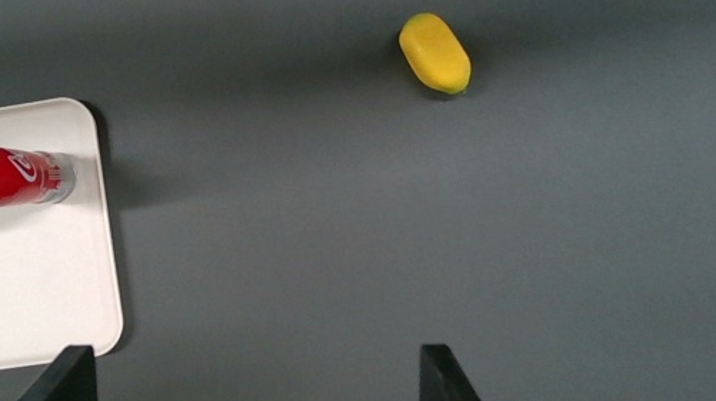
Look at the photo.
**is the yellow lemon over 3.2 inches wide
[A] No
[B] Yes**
[A] No

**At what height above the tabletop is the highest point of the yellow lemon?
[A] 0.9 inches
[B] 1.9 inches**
[B] 1.9 inches

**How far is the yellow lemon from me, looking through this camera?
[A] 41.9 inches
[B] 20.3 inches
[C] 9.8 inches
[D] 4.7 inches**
[B] 20.3 inches

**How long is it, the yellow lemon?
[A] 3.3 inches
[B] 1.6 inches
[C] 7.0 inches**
[A] 3.3 inches

